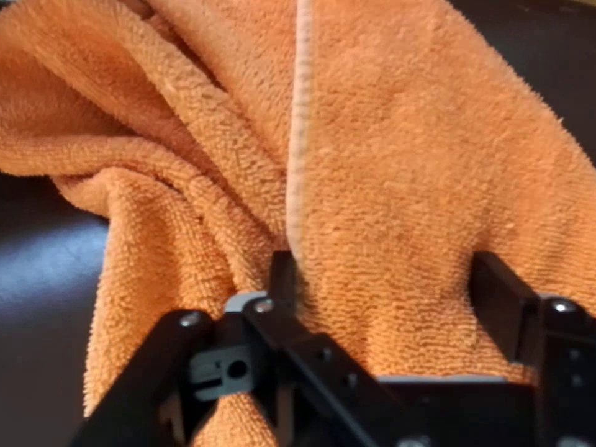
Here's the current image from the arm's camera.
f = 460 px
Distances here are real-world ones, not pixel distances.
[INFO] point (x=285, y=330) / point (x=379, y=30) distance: 5 inches.
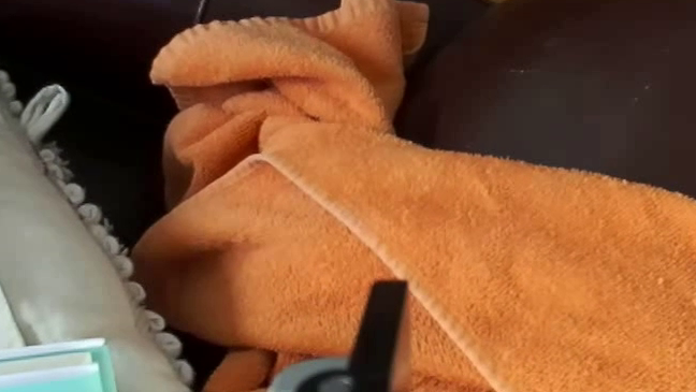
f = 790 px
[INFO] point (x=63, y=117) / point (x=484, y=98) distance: 13 inches.
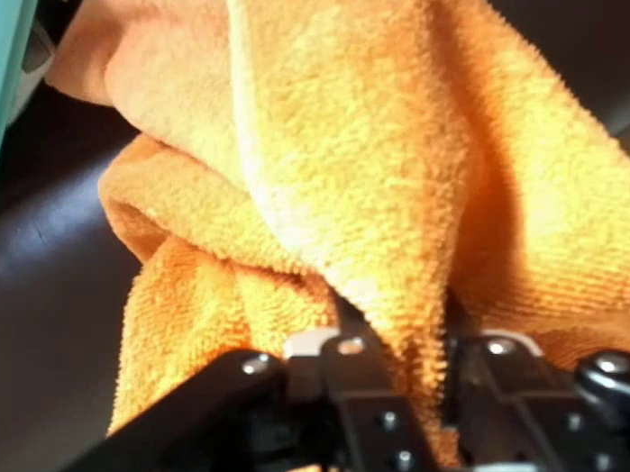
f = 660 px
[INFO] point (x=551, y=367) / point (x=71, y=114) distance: 14 inches.
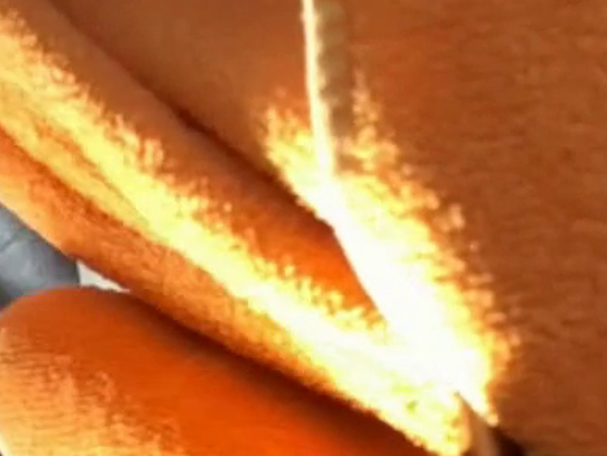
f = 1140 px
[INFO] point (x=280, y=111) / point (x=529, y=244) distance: 2 inches.
